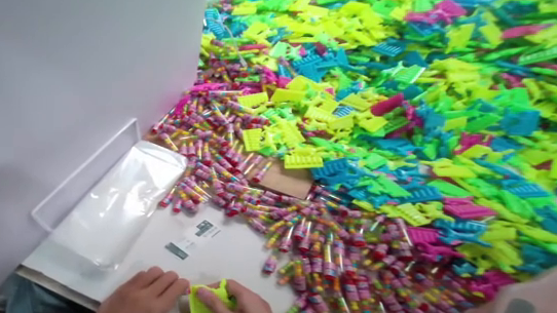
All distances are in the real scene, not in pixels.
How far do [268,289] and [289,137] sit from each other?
0.317 m

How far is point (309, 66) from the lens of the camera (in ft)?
2.424

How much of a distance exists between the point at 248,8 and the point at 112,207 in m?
0.692

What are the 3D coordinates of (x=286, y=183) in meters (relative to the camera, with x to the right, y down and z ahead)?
(0.009, 0.057, 0.540)

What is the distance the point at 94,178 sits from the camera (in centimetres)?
40.1

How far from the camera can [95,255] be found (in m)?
0.355

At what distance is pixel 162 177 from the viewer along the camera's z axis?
1.509 ft

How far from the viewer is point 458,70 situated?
0.775 metres

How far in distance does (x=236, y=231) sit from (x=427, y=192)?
30.4 centimetres

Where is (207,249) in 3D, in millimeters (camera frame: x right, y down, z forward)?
(-92, 170, 431)

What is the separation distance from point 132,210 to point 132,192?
0.035 m

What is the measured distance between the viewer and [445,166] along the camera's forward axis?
0.661 m

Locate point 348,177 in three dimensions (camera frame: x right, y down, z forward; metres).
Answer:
(0.097, 0.046, 0.560)

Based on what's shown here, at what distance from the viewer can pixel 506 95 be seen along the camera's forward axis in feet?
2.515

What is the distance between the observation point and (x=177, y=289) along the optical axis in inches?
13.17

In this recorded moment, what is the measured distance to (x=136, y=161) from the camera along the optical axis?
1.499 feet

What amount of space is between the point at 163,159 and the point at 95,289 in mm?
265

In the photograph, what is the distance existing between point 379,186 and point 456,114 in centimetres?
26.0
